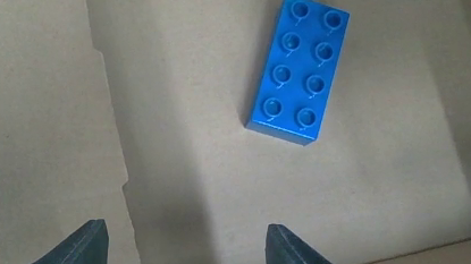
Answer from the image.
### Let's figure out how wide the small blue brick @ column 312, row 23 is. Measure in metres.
About 0.032 m.

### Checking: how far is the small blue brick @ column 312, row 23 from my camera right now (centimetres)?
The camera is 23.1 cm from the small blue brick @ column 312, row 23.

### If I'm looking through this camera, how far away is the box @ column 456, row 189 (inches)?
That's 9.6 in.

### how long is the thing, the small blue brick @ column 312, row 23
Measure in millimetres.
Around 67 mm long.

